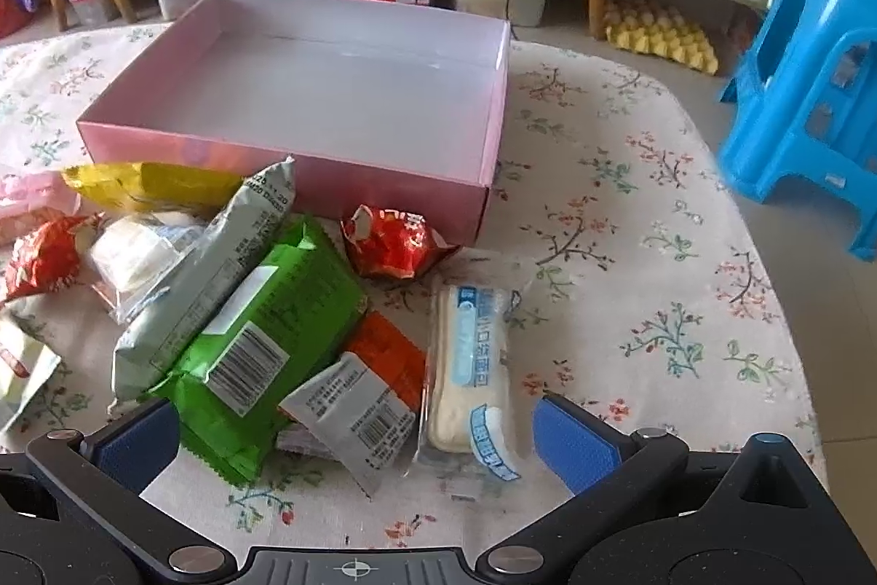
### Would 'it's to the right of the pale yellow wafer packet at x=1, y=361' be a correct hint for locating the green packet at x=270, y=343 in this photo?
yes

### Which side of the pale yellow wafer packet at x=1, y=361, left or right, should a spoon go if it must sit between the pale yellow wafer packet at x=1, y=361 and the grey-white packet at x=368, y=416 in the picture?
right

